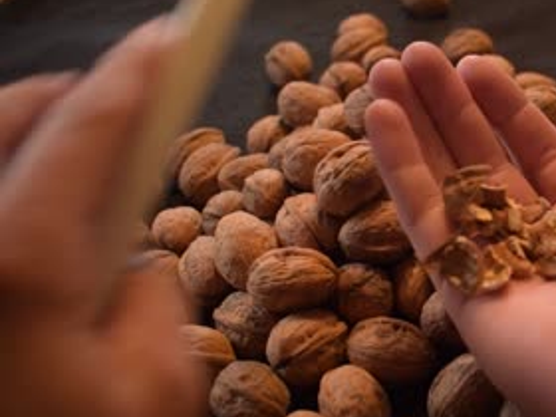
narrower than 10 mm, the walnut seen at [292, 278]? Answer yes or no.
no
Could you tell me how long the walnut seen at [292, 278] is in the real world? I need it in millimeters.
38 mm
